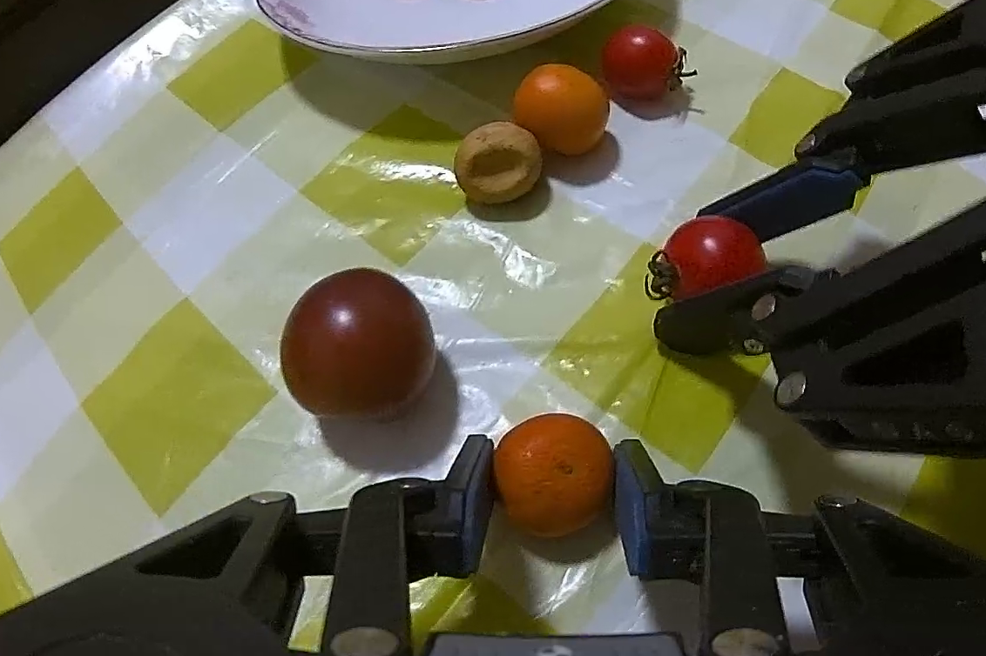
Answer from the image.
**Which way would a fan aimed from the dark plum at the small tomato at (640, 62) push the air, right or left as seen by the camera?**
Right.

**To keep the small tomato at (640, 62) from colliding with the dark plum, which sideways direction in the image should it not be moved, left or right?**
Left.

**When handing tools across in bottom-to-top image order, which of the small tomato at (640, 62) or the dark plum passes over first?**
The dark plum.

